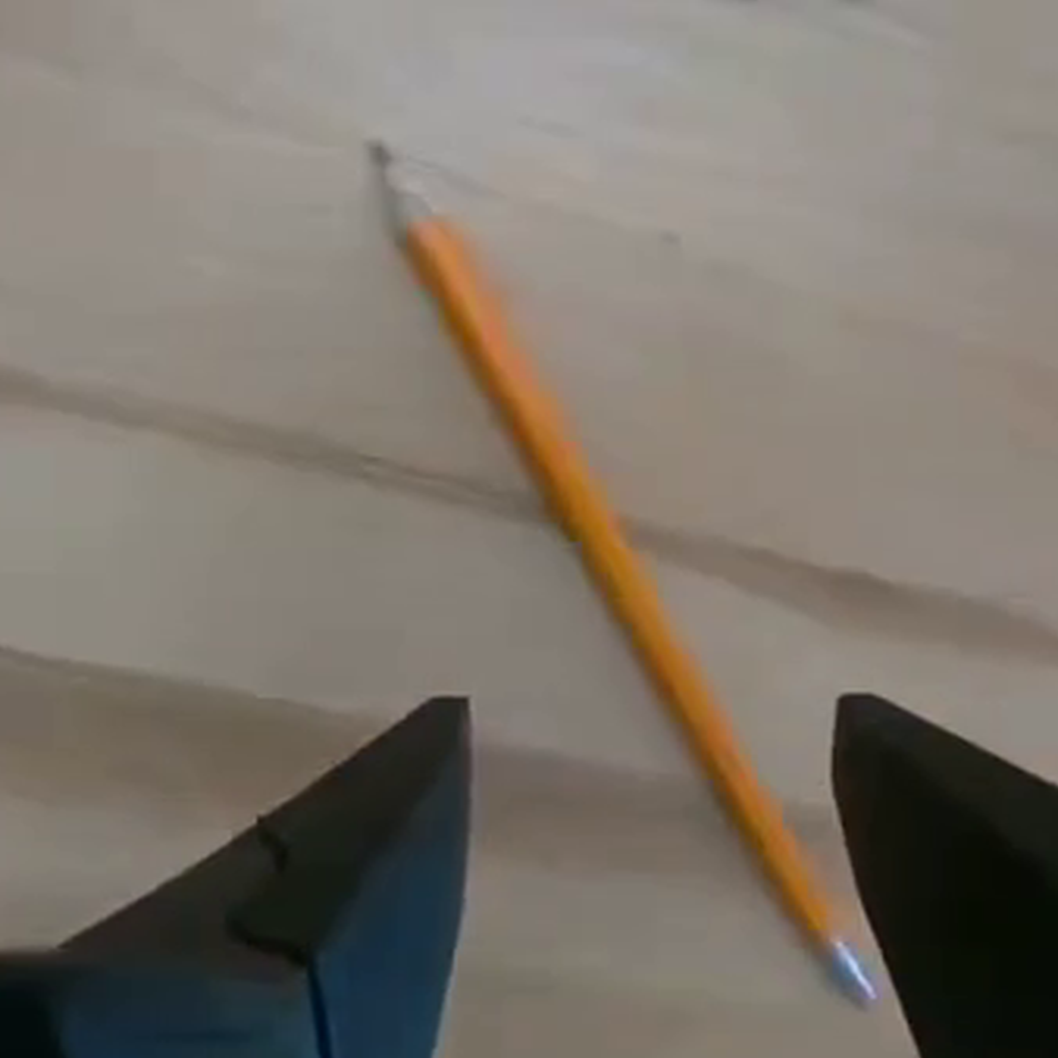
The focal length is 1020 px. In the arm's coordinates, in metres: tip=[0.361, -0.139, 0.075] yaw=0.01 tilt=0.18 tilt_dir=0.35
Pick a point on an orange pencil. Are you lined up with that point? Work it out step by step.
Orange pencil: pixel (590, 533)
Going straight down, the gripper lands at: (548, 550)
Error right in the picture ≈ 0.007 m
Error up in the picture ≈ 0.003 m
Picture right, in the arm's axes = (cos(yaw), sin(yaw)) = (cos(0.01), sin(0.01)) = (1.000, 0.010)
Picture up, in the arm's axes = (-sin(yaw), cos(yaw)) = (-0.010, 1.000)
Move = error right × picture right + error up × picture up = 0.007 × (1.000, 0.010) + 0.003 × (-0.010, 1.000) = (0.007, 0.003) m
Target = tip + move = (0.361, -0.139) + (0.007, 0.003) = (0.368, -0.136) m
Length of the move = √(0.007² + 0.003²) = 0.008 m
Lined up (within 0.02 m)? 0.008 < 0.02, so yes
